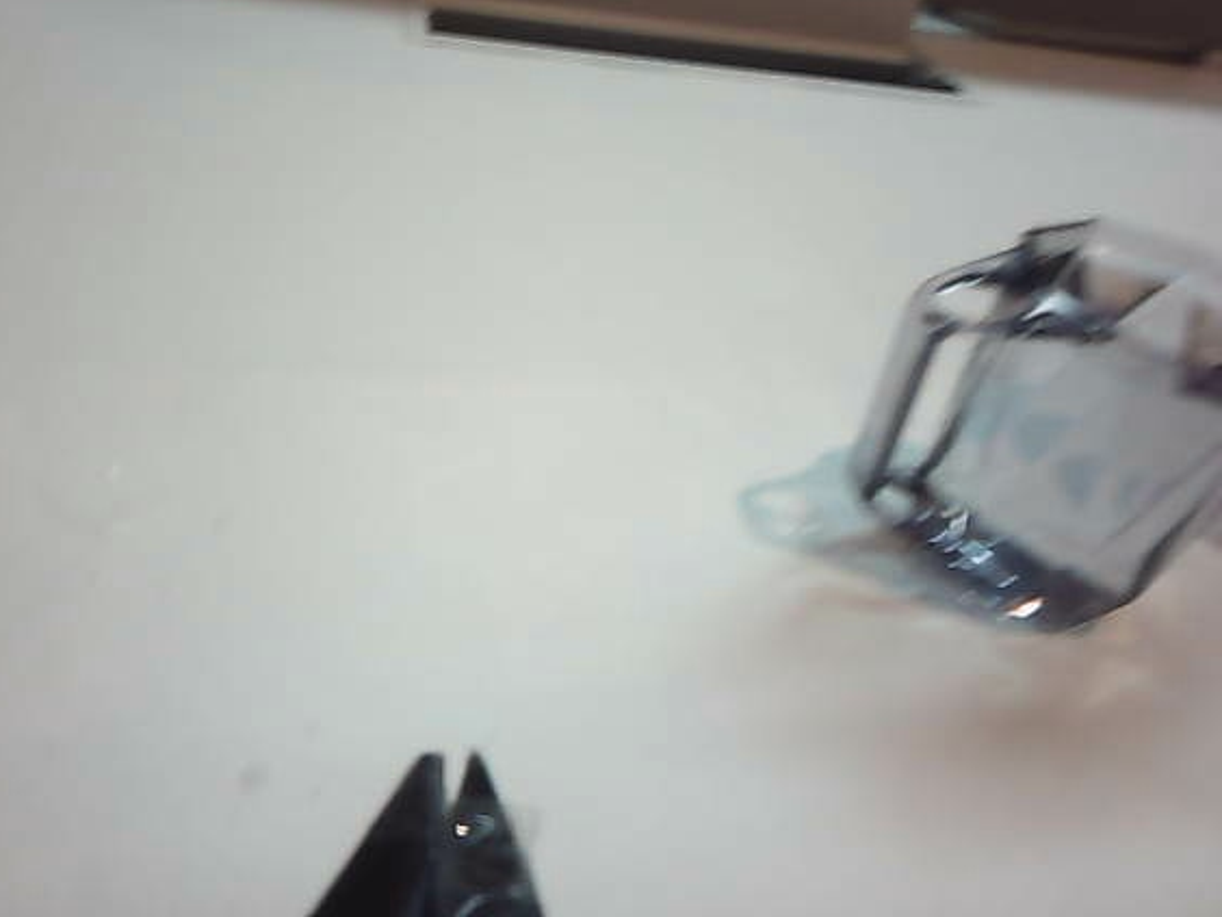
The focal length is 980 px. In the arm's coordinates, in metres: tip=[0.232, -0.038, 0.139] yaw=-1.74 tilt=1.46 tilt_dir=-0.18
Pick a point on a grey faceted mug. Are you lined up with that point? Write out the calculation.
Grey faceted mug: pixel (1047, 445)
Where the gripper would land, going straight down: below the picture
Offset right in the picture ≈ 0.147 m
Offset up in the picture ≈ 0.151 m
Picture right, in the arm's axes = (cos(yaw), sin(yaw)) = (cos(-1.74), sin(-1.74)) = (-0.168, -0.986)
Picture up, in the arm's axes = (-sin(yaw), cos(yaw)) = (0.986, -0.168)
Move = offset right × picture right + offset up × picture up = 0.147 × (-0.168, -0.986) + 0.151 × (0.986, -0.168) = (0.124, -0.170) m
Target = tip + move = (0.232, -0.038) + (0.124, -0.170) = (0.356, -0.208) m
Length of the move = √(0.124² + (-0.170)²) = 0.210 m
Lined up (within 0.02 m)? 0.210 ≥ 0.02, so no
